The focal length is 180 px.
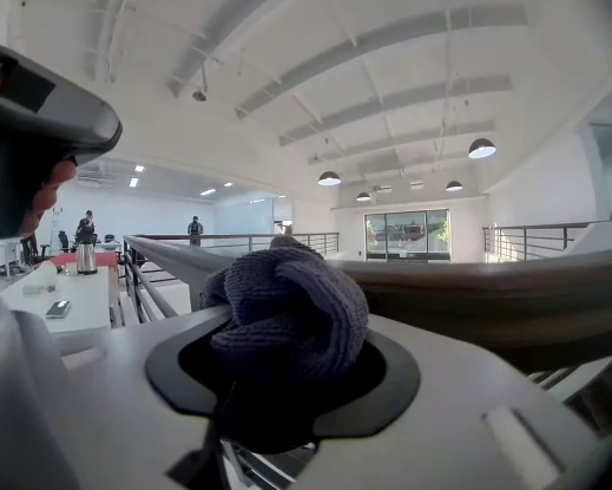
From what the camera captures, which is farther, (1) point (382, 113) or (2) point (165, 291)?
(1) point (382, 113)

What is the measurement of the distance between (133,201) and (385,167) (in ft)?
27.645

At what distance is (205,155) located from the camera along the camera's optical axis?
8.574 ft

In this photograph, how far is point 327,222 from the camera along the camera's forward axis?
682.6cm

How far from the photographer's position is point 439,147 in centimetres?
374.7

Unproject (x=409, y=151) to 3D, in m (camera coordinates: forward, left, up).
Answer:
(4.224, -2.929, 2.466)

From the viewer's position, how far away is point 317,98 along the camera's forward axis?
2685 millimetres

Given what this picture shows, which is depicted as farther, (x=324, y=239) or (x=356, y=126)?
(x=324, y=239)

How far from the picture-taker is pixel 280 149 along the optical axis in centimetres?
417.8

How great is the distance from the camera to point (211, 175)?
109.68 inches

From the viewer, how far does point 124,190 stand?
12.997ft

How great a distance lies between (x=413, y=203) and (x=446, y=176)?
1.397 meters

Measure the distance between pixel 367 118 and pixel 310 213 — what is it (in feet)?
11.113

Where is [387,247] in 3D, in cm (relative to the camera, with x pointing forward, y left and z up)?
(660.9, -309.1, -13.0)

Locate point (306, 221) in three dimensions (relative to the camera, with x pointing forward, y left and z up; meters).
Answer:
(5.635, -0.006, 0.747)

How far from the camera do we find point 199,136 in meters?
2.438

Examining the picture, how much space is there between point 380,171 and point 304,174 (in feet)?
8.106

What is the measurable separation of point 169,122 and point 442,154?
6.469 m

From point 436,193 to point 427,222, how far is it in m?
1.107

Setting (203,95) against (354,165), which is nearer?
(203,95)

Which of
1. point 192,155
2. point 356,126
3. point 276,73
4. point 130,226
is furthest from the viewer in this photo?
point 130,226

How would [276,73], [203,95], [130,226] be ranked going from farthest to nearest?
[130,226] > [276,73] > [203,95]

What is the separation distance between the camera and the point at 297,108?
2.937m
